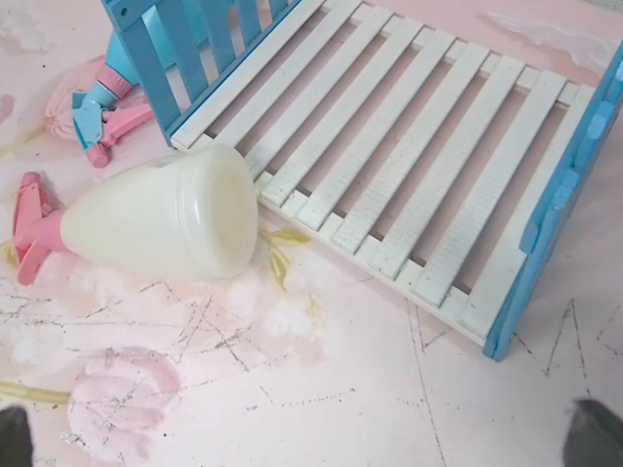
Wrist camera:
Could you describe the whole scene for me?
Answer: A white slatted rack with blue end pieces sits on a pale pink surface decorated with flowers and marked with dark scratches. A whitish spray bottle with a pink trigger lies in front of it, and a blue spray bottle with a pink and blue head lies behind it. Dark, blurry shapes, probably the gripper's tips, show at the bottom corners.
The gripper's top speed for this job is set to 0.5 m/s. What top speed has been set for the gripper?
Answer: The top speed is set to 0.5 m/s.
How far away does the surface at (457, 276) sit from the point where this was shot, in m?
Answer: 0.380 meters.
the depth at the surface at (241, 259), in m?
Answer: 0.377 meters.
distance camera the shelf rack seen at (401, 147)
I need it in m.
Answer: 0.422 meters.
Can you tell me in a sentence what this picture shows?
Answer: Two spray bottles lie beside a small white slatted rack with blue ends on a pink, floral-patterned surface.
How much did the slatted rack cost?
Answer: I can't tell its price from the photo.
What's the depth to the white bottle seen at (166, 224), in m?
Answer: 0.347 meters.
